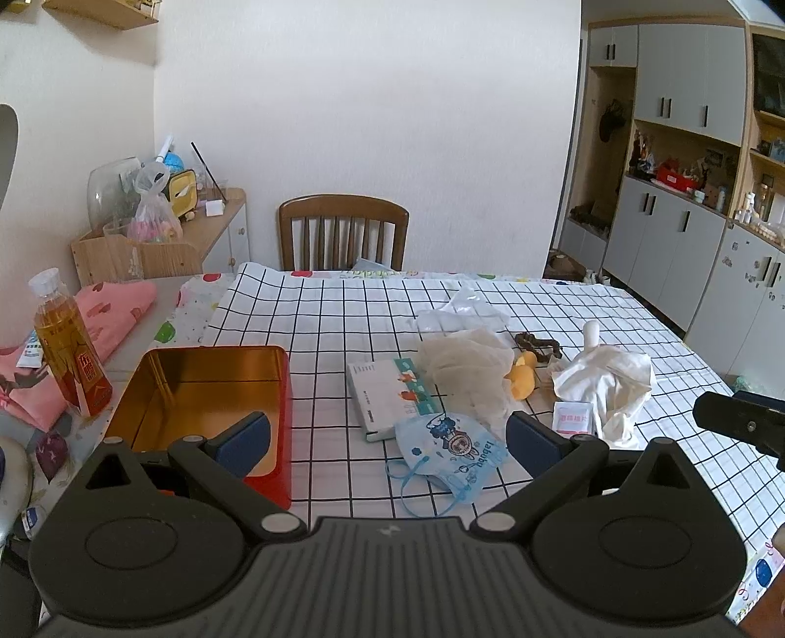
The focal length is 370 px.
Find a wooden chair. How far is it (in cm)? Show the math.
Location: (343, 235)
Edges: (277, 232), (407, 232)
Size in the image = 407 - 277 = 130 px
True size ≈ 45.9 cm
Depth = focal length * true size / size in the image = 370 * 45.9 / 130 = 130.6 cm
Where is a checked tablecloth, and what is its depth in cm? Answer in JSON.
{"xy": [343, 314], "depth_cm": 60.3}
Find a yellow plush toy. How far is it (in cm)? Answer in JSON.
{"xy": [522, 378], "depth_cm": 44.2}
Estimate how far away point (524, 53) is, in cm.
106.7
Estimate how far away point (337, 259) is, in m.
1.336
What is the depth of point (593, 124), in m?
2.576
